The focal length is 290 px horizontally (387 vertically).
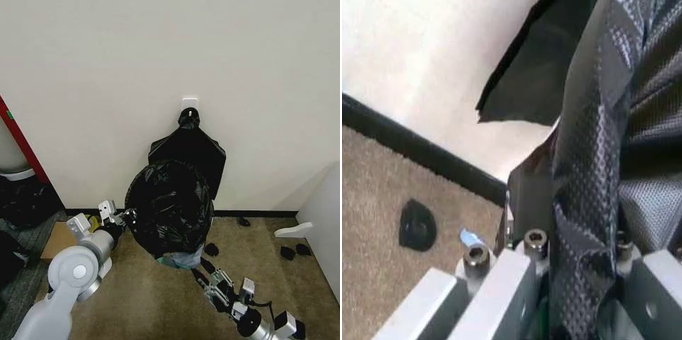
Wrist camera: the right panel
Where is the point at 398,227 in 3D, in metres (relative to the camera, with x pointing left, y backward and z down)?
(0.173, -0.464, 0.066)

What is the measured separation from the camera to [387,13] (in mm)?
334

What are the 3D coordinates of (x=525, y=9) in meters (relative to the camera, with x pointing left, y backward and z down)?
(-0.015, -0.322, -0.133)

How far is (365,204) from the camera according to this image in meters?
0.447

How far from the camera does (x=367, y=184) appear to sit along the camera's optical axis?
0.457m

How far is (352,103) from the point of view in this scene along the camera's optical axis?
43.2cm

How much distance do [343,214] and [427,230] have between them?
0.392 ft

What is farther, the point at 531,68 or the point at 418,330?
the point at 531,68

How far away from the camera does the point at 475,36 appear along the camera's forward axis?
0.349 metres

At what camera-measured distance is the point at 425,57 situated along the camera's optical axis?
37.3 centimetres

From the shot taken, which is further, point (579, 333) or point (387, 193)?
point (387, 193)

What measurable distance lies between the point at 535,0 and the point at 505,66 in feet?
0.234

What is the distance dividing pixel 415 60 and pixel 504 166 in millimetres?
205

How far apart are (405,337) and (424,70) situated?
0.355m

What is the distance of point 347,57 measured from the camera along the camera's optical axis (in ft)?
1.249

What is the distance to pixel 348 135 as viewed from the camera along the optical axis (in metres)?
0.461

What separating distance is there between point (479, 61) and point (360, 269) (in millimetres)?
267

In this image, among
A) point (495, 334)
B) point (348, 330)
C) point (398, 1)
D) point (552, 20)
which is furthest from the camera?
point (348, 330)

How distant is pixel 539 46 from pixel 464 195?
0.319m

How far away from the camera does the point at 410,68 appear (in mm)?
385

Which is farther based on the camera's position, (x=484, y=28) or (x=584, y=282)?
(x=484, y=28)

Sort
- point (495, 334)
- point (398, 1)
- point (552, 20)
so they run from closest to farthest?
point (495, 334) → point (552, 20) → point (398, 1)

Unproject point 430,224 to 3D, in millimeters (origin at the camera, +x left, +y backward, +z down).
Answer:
(133, -494, 68)
